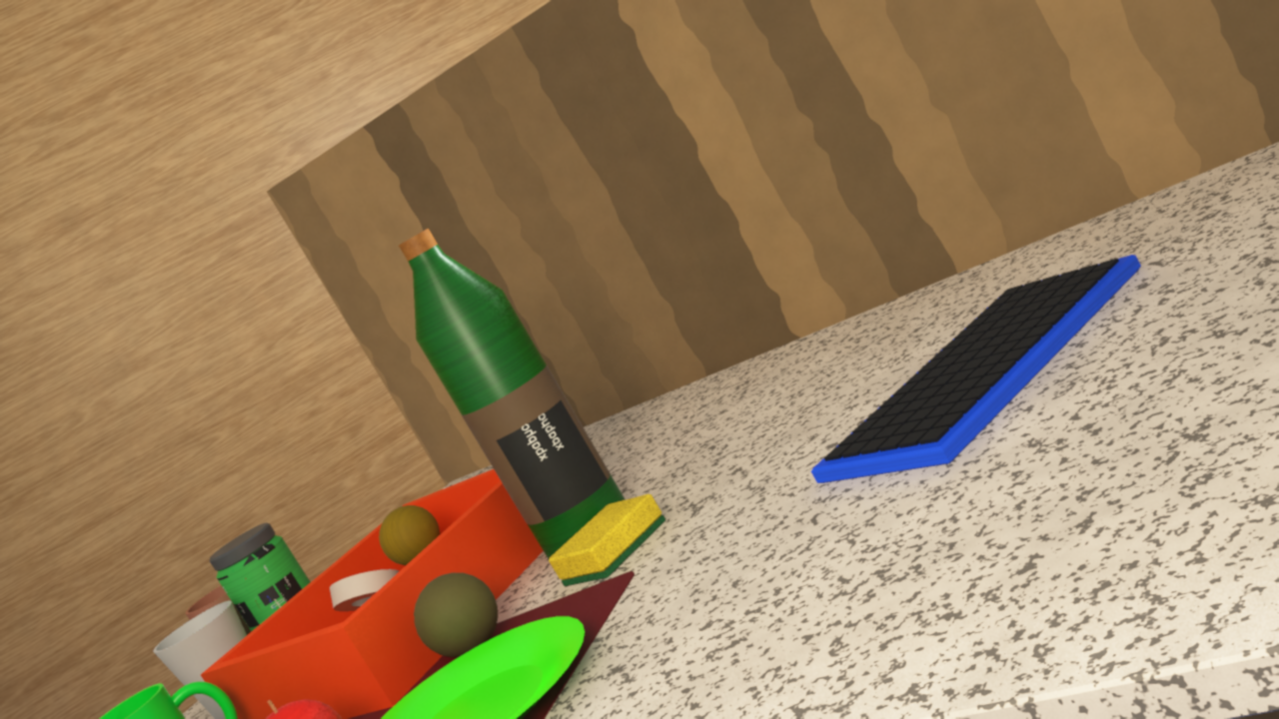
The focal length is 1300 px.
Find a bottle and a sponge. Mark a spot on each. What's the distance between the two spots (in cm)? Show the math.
Bottle: pixel (507, 396), depth ≈ 112.0 cm
Sponge: pixel (607, 540), depth ≈ 105.1 cm
Offset across the image ≈ 14.4 cm
Depth offset = 112.0 − 105.1 = 6.9 cm
Distance = √(offset across the image² + depth offset²) = √(14.4² + 6.9²) = 16.0 cm
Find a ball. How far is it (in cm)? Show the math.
Position in the image: (407, 533)
Edges: (384, 551), (428, 511)
Size in pixels = √((428 − 384)² + (551 − 511)²) = 59 px
Real size ≈ 5.4 cm
Depth = focal length × real size ÷ size in pixels = 1300 × 5.4 ÷ 59 = 119.0 cm
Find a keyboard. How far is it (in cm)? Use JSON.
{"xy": [975, 374], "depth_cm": 96.8}
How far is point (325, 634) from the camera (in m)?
1.026
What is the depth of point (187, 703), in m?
3.269
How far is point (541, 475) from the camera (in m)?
1.132
